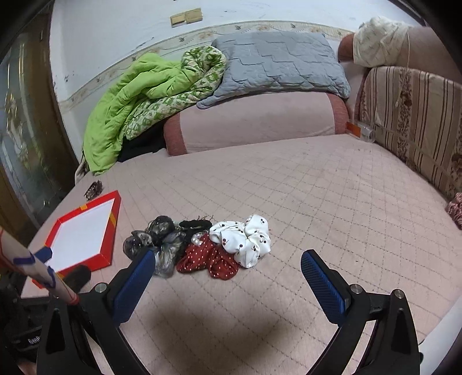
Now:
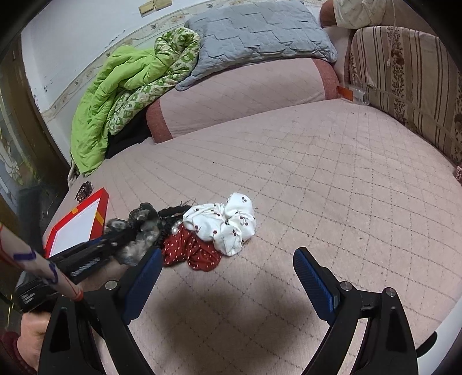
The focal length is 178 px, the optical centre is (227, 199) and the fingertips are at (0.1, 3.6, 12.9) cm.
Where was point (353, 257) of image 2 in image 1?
[349, 276]
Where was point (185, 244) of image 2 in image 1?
[208, 254]
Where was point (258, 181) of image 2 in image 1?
[271, 206]
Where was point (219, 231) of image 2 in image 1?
[244, 245]
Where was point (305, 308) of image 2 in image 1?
[309, 315]
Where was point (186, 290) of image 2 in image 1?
[204, 295]
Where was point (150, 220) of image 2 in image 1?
[172, 232]
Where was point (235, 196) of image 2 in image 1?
[255, 217]
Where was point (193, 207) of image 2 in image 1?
[219, 223]
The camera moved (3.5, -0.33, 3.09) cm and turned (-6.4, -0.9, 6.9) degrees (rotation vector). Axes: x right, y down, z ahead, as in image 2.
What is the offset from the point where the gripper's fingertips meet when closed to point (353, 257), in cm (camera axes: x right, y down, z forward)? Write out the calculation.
Same point in image 1: (349, 276)
Lens distortion: too large to triangulate
Depth by eye ≈ 15.3 cm
Right of the camera ≈ 13.9 cm
Down from the camera ≈ 6.4 cm
From the fingertips = (right, down, depth) - fingertips = (13.9, 6.4, 15.3) - (0.1, 3.6, 12.9) = (13.8, 2.8, 2.4) cm
Would the fingertips close on that exact spot? no
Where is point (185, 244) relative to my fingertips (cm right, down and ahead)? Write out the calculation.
Same point in image 1: (208, 254)
Lens distortion: small
Corrected for the turn = (208, 254) rotated by (6.4, 0.9, -6.9) degrees = (217, 234)
Parallax in x = 217 - 185 = 32 px
Pixels from centre = 217 - 227 = -10 px
Depth = (focal length · move right - pixels from centre · move ahead) / parallax = (178 · 3.5 - (-10) · 3.09) / 32 = (623 - (-30.9)) / 32 = 653.9 / 32 = 20.4 cm
Right of the camera ≈ -5.1 cm
Down from the camera ≈ 5.4 cm
From the fingertips = (right, down, depth) - fingertips = (-5.1, 5.4, 20.4) - (0.1, 3.6, 12.9) = (-5.2, 1.8, 7.5) cm
Would the fingertips close on that exact spot? no
